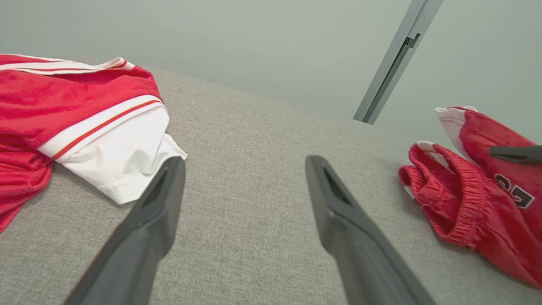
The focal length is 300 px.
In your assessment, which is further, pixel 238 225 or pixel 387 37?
pixel 387 37

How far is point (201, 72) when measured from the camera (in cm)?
73.1

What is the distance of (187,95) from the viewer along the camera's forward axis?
0.40m

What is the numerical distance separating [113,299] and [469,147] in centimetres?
30.2

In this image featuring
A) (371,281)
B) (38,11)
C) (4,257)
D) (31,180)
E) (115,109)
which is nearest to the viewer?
(371,281)

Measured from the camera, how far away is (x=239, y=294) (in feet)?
0.64

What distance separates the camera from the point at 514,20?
695 millimetres

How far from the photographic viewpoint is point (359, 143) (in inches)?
16.38

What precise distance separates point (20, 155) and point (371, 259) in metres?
0.24

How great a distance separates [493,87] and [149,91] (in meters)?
0.85

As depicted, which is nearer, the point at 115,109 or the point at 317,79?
the point at 115,109

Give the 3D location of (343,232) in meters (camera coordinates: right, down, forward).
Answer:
(0.017, 0.019, 0.075)

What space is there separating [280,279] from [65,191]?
16.7 cm

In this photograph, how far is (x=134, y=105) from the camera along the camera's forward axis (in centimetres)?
26.6

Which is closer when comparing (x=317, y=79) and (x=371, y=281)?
(x=371, y=281)

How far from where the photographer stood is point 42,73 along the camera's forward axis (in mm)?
262

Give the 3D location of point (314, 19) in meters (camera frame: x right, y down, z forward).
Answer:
(0.098, -0.300, 0.680)

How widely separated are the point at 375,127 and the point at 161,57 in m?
0.52

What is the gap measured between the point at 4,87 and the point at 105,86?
7.8 centimetres

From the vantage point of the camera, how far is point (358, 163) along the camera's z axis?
0.36 m

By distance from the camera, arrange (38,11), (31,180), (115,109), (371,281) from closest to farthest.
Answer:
(371,281), (31,180), (115,109), (38,11)

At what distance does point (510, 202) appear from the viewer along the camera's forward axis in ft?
0.84

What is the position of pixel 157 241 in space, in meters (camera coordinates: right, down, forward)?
(-0.029, 0.023, 0.077)
